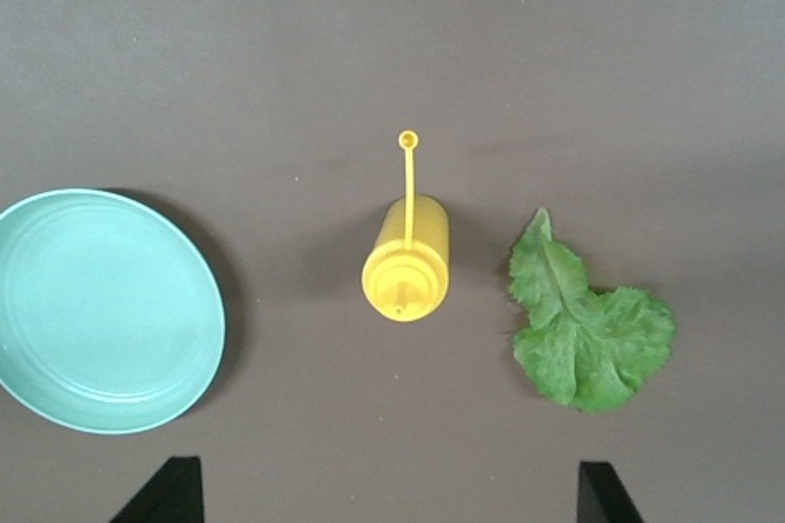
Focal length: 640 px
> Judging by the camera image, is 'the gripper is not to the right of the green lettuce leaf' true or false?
true
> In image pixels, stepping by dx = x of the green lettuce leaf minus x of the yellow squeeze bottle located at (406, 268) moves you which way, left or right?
right
